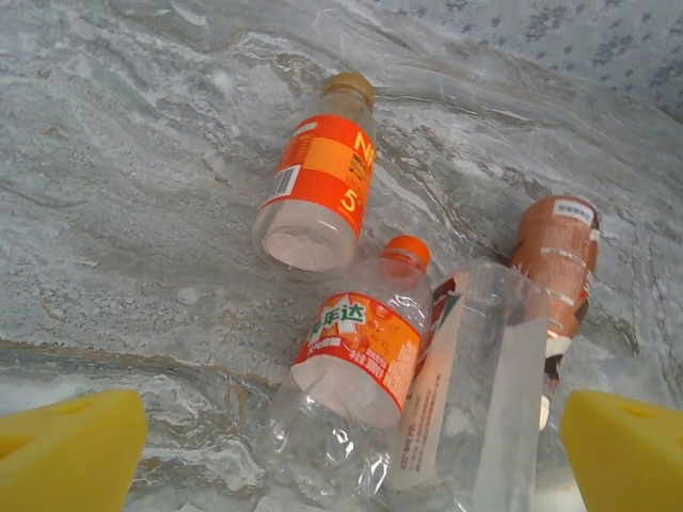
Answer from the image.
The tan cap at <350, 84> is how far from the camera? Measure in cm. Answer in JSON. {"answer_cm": 29.7}
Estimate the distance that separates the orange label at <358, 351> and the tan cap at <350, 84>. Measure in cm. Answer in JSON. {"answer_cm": 19.6}
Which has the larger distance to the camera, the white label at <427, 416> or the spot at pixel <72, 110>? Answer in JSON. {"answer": "spot at pixel <72, 110>"}
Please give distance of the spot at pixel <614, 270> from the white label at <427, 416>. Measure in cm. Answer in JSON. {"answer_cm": 28.6}
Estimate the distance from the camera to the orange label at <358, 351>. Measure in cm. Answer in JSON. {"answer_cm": 19.5}
